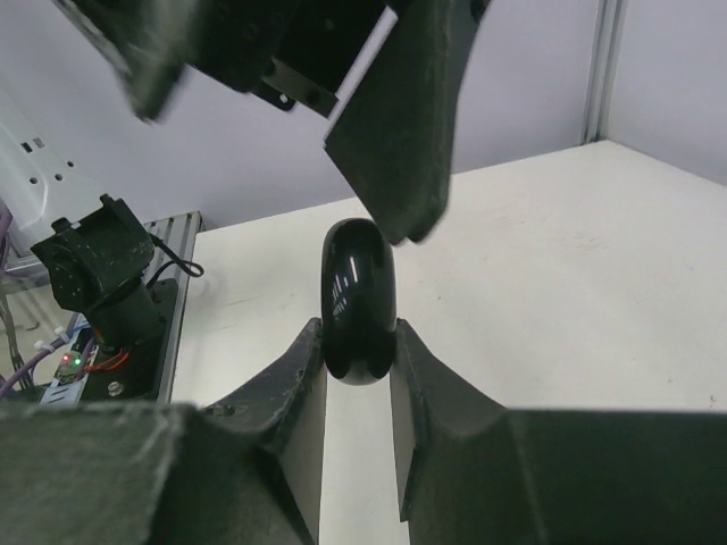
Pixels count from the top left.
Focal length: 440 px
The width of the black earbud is 20 mm.
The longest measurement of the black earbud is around 47 mm.
